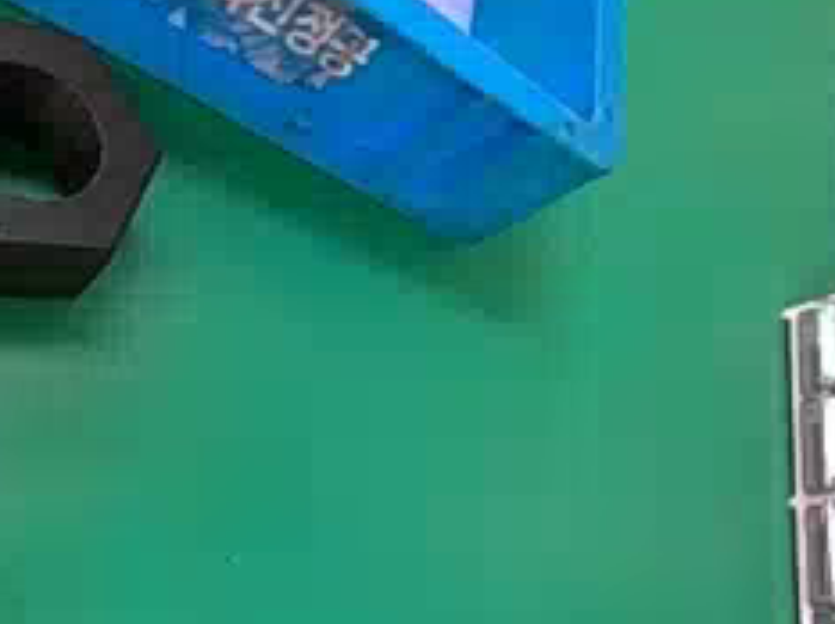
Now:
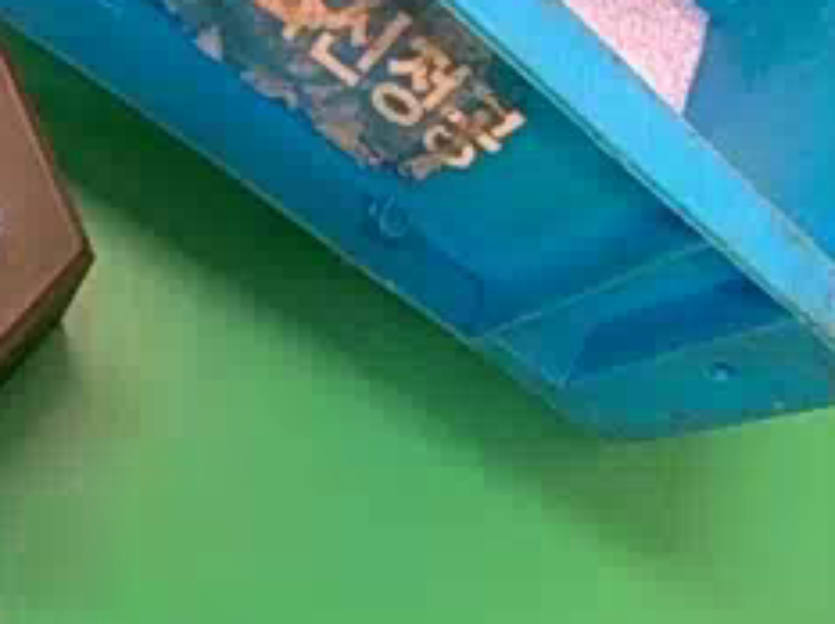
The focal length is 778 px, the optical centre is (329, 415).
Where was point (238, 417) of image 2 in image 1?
[234, 255]
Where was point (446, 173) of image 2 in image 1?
[335, 82]
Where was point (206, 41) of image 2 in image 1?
[176, 17]
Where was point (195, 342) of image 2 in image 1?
[199, 212]
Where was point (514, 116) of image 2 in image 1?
[372, 40]
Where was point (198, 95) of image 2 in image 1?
[173, 52]
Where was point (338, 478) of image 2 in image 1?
[300, 287]
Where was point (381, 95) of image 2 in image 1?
[292, 38]
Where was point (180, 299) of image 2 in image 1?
[184, 186]
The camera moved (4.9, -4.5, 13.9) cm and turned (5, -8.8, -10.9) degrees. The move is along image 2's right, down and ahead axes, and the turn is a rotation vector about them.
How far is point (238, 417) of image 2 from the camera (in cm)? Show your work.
In image 1: (234, 255)
Lens distortion: small
Without the rotation = (234, 255) rotated by (-5, 8.8, 10.9) degrees = (379, 321)
Parallax in x = 379 - 238 = 141 px
Pixels from centre = 379 - 329 = 50 px
Depth = (focal length × move right - pixels from centre × move ahead) / parallax = (778 × 4.9 - 50 × 13.9) / 141 = (3812.2 - 695) / 141 = 3117.2 / 141 = 22.1 cm
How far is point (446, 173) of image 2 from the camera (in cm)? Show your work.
In image 1: (335, 82)
Lens distortion: small
Without the rotation = (335, 82) rotated by (-5, 8.8, 10.9) degrees = (509, 172)
Parallax in x = 509 - 446 = 63 px
Pixels from centre = 509 - 329 = 180 px
Depth = (focal length × move right - pixels from centre × move ahead) / parallax = (778 × 4.9 - 180 × 13.9) / 63 = (3812.2 - 2502) / 63 = 1310.2 / 63 = 20.8 cm
